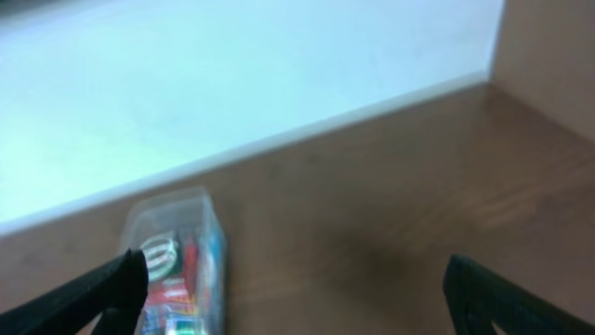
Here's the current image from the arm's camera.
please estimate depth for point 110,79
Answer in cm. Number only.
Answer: 52.5
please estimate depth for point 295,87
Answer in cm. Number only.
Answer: 60.7
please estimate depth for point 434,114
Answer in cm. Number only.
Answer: 65.8
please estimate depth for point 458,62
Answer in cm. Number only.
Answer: 65.4
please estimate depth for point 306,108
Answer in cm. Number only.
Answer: 64.1
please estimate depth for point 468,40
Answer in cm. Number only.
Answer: 62.6
